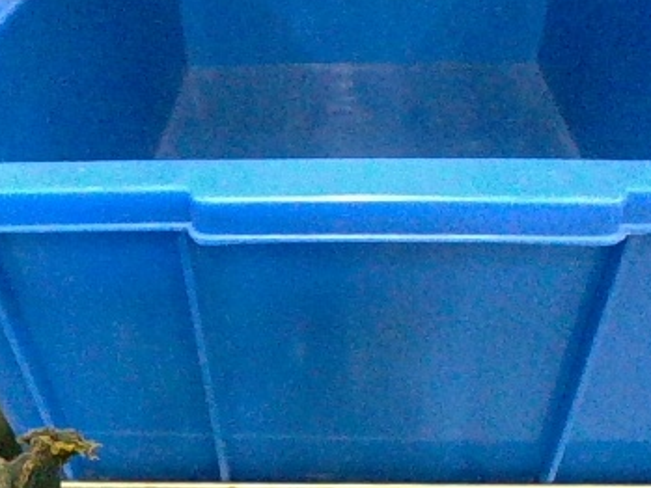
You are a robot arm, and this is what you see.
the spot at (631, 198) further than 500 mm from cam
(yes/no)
no
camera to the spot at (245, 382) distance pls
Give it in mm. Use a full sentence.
Relative to the camera, the spot at (245, 382) sits at a depth of 265 mm.
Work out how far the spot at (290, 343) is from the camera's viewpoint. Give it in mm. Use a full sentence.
Measured from the camera, the spot at (290, 343) is 251 mm away.
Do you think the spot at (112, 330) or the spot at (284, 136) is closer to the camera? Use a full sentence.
Of the spot at (112, 330) and the spot at (284, 136), the one in front from the camera's view is the spot at (112, 330).
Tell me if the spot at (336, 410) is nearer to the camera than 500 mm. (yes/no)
yes
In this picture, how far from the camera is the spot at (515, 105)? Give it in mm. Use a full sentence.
The camera is separated from the spot at (515, 105) by 609 mm.
